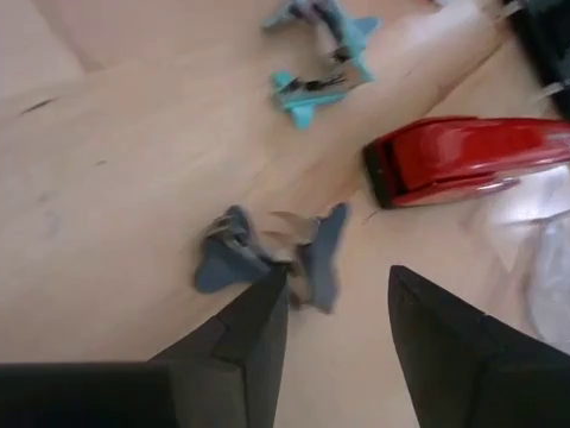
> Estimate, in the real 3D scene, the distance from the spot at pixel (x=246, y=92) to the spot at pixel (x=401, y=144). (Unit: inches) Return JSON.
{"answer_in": 3.2}
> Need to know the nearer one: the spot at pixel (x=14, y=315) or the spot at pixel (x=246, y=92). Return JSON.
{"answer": "spot at pixel (x=14, y=315)"}
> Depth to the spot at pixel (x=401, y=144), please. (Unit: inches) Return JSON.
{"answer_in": 7.6}
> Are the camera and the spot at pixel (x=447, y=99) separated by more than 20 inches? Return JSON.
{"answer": false}
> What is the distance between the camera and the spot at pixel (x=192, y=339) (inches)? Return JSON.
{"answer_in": 2.5}
